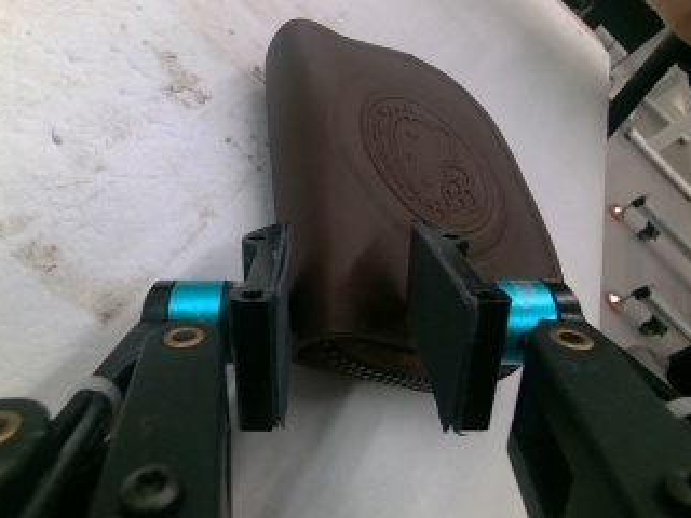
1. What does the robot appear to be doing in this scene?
It seems to be about to grasp the item between its open jaws.
2. For this image, is the point at (445, 456) less than 8 centimeters away from the camera? Yes or no?
no
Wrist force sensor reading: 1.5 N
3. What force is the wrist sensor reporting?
1.5 N
4. Which has more distance from the camera: the point at (70, 396) or the point at (139, 72)?
The point at (139, 72) is further.
5. What's the depth of the point at (307, 314) in this frame (centimeters)? No need to be exact.
Estimated at 9 centimeters.
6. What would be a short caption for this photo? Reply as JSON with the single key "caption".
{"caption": "A robot gripper reaching toward a dark brown leather-like item with an embossed round emblem"}
7. At what distance from the camera does the pouch at (391, 139) appear (centimeters)? No need to be exact.
About 12 centimeters.
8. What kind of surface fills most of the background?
It is a white surface with scuffs and dirty brownish marks.
